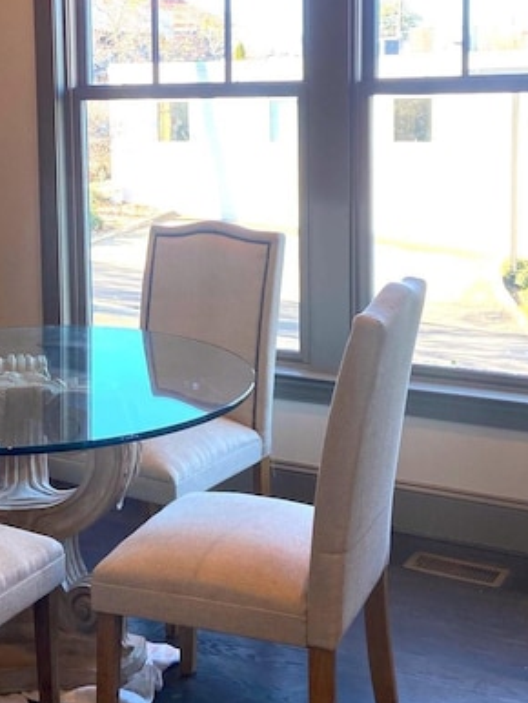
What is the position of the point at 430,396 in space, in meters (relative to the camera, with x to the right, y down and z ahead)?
(0.50, 0.13, 3.51)

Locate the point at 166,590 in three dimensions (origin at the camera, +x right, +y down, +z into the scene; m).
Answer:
(-0.20, 0.47, 2.30)

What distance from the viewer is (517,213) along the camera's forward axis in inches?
133

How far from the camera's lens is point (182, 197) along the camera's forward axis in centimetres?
384

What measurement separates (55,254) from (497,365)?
156 centimetres

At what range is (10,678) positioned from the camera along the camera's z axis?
269 centimetres

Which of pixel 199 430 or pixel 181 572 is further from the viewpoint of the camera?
pixel 199 430

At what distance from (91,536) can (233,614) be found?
138 cm

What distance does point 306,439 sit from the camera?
3774mm

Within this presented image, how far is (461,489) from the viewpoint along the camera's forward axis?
3545 millimetres

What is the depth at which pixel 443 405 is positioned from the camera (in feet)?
11.5

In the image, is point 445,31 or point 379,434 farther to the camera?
point 445,31

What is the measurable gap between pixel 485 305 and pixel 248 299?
2.50ft

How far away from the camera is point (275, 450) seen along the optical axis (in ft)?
12.6

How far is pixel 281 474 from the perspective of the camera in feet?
12.6

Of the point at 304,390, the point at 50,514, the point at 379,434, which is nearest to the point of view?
the point at 379,434

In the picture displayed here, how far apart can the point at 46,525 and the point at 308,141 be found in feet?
5.06

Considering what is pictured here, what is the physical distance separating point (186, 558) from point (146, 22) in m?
2.12

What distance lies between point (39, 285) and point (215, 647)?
1.59 m

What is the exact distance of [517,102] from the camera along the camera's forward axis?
10.8ft

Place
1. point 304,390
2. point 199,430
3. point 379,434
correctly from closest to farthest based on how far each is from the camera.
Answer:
point 379,434 < point 199,430 < point 304,390

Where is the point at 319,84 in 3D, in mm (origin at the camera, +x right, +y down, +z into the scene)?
(177, -837, 3480)
